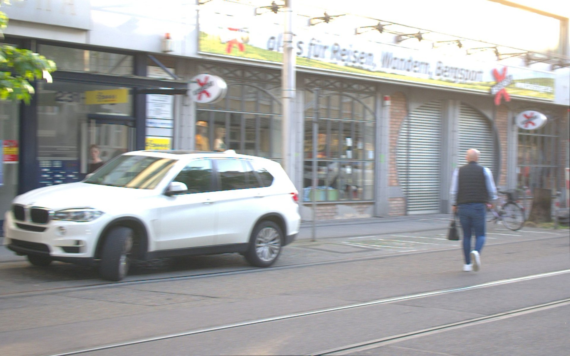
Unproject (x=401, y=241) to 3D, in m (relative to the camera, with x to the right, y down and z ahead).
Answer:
(2.53, 1.44, 21.80)

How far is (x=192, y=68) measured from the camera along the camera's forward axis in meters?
21.8

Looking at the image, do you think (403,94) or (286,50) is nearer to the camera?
(286,50)

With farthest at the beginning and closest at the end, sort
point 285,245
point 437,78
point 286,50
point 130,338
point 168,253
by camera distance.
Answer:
point 437,78 > point 286,50 > point 285,245 > point 168,253 > point 130,338

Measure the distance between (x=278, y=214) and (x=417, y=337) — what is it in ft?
20.7

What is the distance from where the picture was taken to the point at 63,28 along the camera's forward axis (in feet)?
60.5

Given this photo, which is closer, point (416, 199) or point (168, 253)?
point (168, 253)

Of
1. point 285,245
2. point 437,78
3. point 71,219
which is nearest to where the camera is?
point 71,219

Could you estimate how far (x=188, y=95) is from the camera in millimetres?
19734

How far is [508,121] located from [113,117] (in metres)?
15.7

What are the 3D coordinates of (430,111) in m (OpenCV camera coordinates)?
(4.24, -1.80, 29.24)

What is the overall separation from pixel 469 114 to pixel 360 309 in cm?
2021

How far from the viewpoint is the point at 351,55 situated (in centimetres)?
2517

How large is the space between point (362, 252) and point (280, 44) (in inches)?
232

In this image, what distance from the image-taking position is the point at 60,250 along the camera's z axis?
13.2 metres

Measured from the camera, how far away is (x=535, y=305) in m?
12.0

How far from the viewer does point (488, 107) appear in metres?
31.7

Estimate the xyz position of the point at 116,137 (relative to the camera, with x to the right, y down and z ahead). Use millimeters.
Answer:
(-3480, -762, 21237)

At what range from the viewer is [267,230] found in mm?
15749

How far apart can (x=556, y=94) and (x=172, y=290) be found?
916 inches

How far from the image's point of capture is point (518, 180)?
3322 cm

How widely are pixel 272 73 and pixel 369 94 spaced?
4433 millimetres

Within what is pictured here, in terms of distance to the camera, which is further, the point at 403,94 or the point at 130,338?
the point at 403,94
